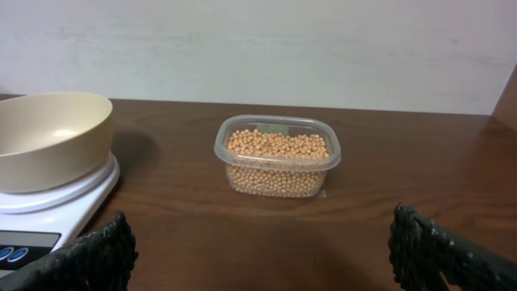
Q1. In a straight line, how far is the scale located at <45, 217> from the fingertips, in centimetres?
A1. 30.0

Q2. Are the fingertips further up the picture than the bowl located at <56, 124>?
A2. no

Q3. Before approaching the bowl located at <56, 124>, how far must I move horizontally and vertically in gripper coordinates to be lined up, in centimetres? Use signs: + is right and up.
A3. -28.8, -5.7

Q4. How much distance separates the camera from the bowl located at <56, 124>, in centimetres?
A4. 37.3

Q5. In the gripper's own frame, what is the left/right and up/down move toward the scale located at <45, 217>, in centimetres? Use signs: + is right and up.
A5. -23.0, -11.8

